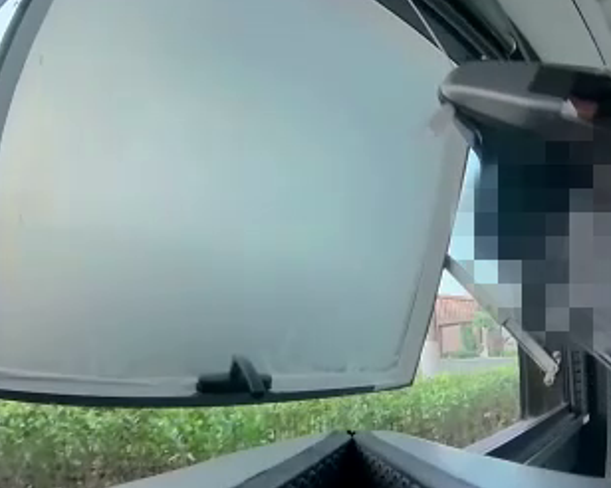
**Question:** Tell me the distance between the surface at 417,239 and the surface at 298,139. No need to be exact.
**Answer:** I get 0.31 m.

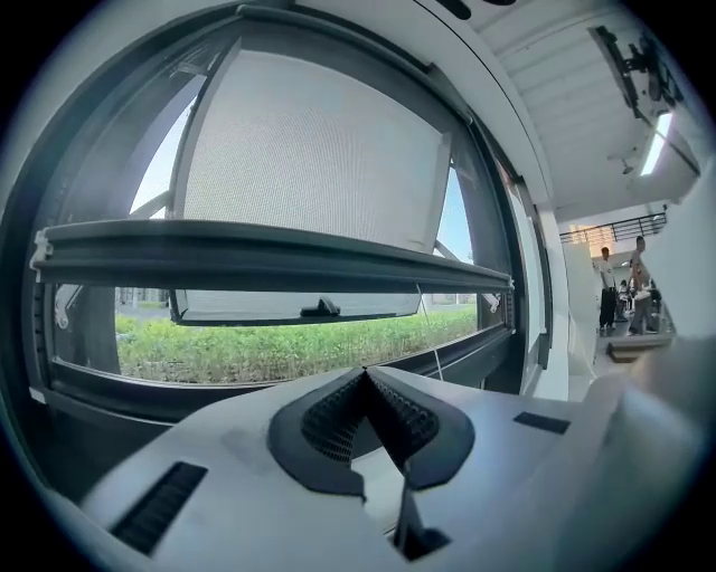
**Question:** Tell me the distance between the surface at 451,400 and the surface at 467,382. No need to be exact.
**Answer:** I get 0.26 m.

